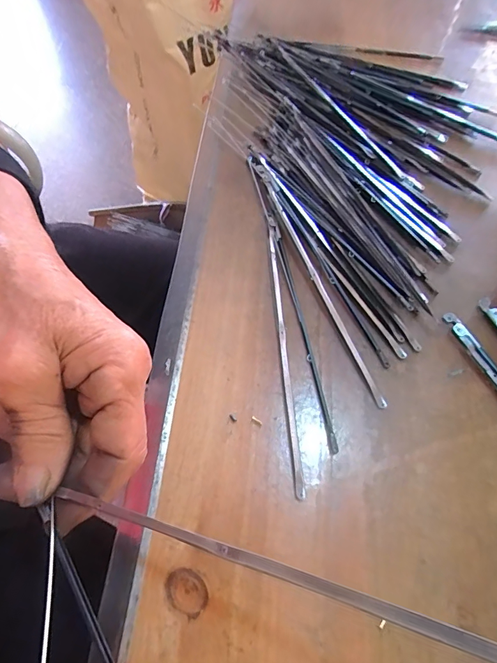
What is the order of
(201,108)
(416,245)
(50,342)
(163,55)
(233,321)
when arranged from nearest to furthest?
(50,342), (233,321), (416,245), (163,55), (201,108)

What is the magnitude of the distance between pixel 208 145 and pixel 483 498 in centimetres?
30.4

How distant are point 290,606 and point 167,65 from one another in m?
0.813

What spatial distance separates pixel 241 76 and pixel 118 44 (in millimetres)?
558

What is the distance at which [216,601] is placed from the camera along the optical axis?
0.174m

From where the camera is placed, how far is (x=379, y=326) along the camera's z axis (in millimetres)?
242

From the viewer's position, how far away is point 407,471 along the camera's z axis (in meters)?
0.202

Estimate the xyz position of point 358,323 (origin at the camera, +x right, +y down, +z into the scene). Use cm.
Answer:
(6.9, -0.4, 24.3)

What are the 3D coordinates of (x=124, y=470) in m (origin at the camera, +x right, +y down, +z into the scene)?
(-0.051, 0.058, 0.160)

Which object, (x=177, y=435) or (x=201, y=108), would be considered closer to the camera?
(x=177, y=435)

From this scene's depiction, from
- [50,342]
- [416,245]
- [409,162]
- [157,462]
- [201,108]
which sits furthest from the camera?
[201,108]

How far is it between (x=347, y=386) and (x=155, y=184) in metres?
0.975

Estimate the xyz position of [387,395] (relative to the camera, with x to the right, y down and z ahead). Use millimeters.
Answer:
(80, 37, 222)

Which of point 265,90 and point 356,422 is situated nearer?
point 356,422

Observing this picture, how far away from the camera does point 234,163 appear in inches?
12.03

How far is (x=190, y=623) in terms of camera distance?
0.170 m

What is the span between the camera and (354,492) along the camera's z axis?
0.196 meters

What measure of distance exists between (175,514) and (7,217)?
157mm

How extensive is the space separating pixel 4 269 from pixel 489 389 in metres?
0.253

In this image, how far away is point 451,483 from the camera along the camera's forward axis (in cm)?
20.0

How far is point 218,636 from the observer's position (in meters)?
0.168

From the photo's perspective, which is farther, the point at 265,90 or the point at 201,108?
the point at 201,108

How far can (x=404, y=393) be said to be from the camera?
22.3 cm
